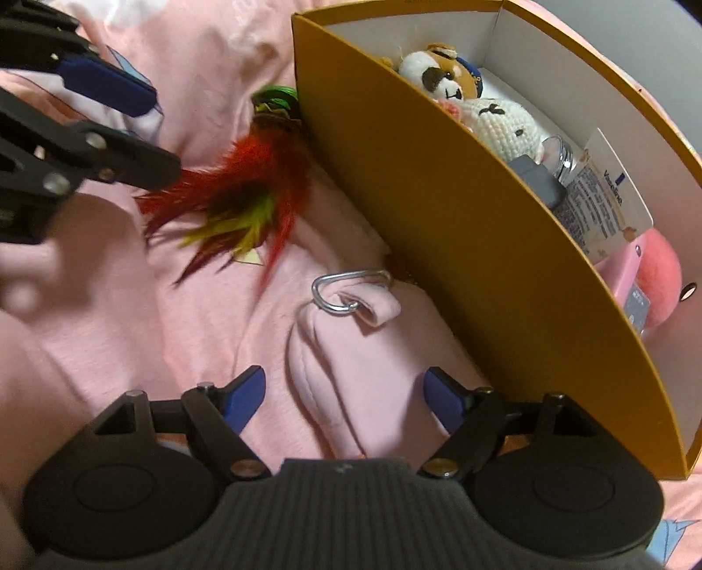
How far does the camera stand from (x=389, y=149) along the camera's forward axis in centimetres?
14.1

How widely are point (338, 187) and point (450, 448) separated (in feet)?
0.599

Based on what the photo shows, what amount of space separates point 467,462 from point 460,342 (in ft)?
0.421

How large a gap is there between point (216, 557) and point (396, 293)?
0.530ft

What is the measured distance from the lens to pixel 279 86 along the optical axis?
20.0 cm

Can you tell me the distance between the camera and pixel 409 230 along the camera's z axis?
168mm

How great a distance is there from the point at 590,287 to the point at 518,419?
1.86 inches

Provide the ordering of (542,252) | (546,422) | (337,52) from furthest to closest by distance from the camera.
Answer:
1. (337,52)
2. (542,252)
3. (546,422)

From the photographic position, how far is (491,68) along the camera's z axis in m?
0.239

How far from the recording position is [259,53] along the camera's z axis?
0.592ft

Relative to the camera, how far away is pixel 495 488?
0.160 feet

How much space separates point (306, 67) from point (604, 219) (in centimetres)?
18.0

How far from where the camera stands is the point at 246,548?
0.036 metres

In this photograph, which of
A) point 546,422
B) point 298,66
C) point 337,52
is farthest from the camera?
point 298,66

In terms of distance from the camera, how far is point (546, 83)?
20.4 centimetres

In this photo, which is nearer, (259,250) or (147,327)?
(147,327)

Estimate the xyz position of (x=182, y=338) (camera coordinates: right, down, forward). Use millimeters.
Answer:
(-90, 23, 165)

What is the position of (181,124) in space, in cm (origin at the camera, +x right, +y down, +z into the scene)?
(-10.9, -11.5, 17.7)

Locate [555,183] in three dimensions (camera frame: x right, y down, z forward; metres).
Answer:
(0.113, -0.062, 0.144)

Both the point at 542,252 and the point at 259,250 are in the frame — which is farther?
the point at 259,250

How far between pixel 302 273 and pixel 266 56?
6.47 inches

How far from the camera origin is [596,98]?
0.172m

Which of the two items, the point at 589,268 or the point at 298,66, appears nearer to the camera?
the point at 589,268
